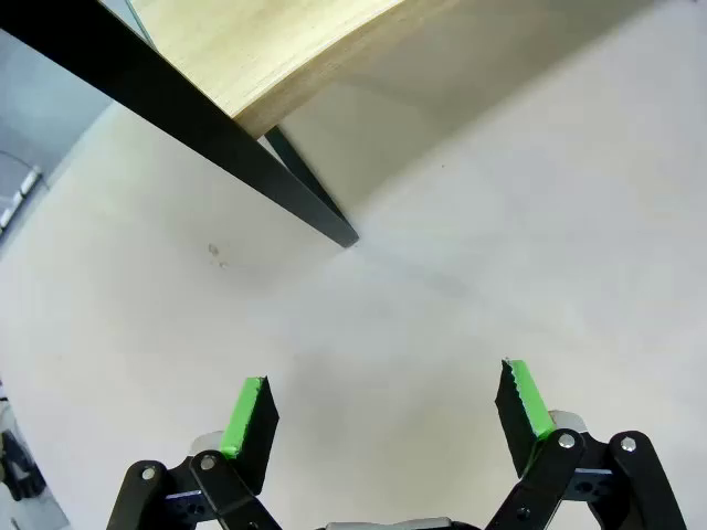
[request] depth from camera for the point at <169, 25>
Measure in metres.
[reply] Around 0.095m.
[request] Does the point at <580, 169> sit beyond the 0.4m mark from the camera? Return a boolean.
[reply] false
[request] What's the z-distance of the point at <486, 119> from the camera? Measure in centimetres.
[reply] 23.8cm or so.
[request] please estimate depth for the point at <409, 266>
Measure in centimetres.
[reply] 23.8cm from the camera.
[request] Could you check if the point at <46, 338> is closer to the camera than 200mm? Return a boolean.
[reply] false
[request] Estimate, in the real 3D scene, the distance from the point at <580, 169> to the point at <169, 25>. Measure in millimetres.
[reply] ~239mm
